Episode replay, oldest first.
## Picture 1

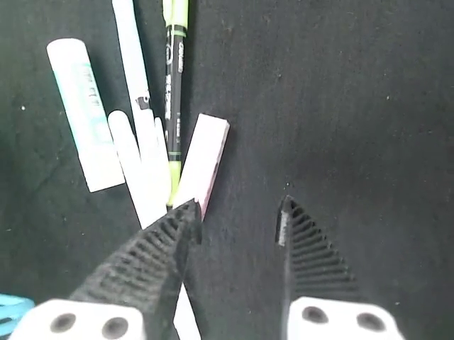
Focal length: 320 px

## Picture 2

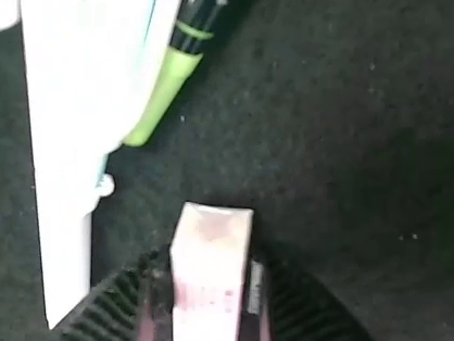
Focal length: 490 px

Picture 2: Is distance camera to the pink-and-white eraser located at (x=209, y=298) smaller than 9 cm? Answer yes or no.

no

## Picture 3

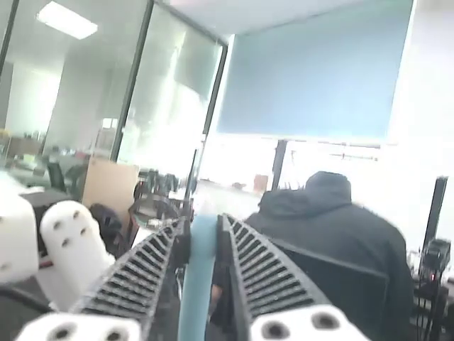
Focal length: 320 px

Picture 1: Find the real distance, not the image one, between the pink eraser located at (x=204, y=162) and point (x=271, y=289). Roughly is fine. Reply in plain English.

9 cm

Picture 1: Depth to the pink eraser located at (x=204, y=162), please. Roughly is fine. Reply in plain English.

Close to 18 cm.

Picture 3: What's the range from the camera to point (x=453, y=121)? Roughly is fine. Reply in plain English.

Looks like 178 cm.

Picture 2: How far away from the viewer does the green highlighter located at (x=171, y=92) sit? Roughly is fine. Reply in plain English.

Looks like 10 cm.

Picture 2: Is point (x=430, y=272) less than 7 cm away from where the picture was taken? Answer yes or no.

no

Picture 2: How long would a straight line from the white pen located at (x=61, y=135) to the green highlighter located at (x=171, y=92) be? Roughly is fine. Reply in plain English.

My estimate is 3 cm.

